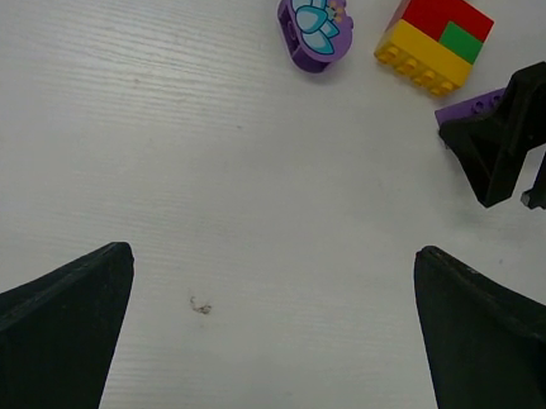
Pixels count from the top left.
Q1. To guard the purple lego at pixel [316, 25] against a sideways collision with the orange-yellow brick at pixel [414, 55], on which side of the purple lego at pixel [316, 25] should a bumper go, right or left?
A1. right

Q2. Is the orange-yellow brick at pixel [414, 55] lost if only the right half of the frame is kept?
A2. no

